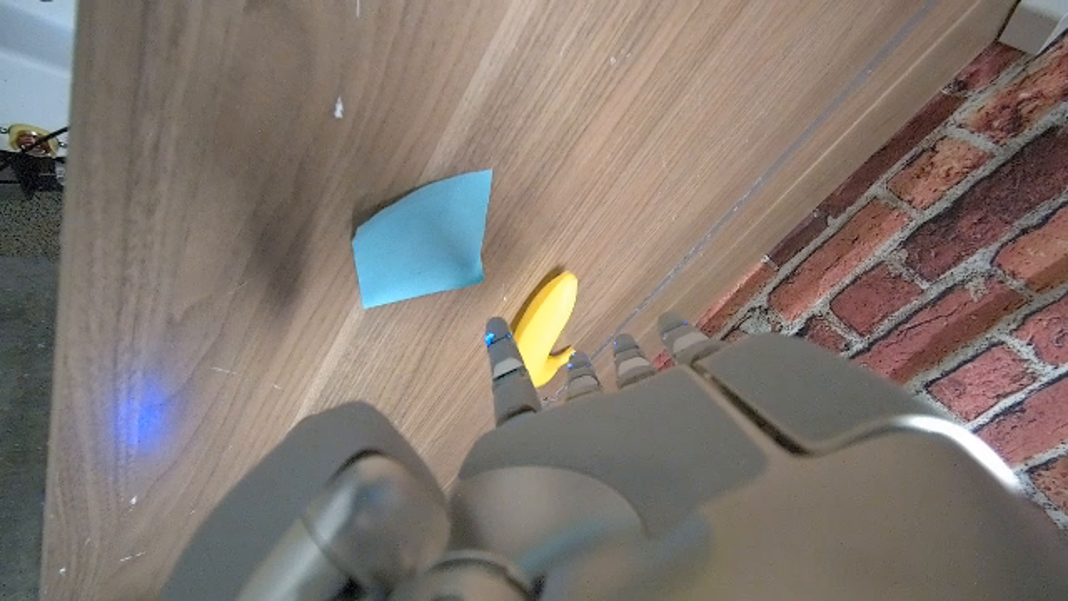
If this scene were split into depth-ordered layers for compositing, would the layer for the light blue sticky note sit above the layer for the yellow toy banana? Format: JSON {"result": "yes"}
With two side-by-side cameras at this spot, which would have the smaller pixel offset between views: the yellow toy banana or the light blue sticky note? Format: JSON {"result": "the yellow toy banana"}
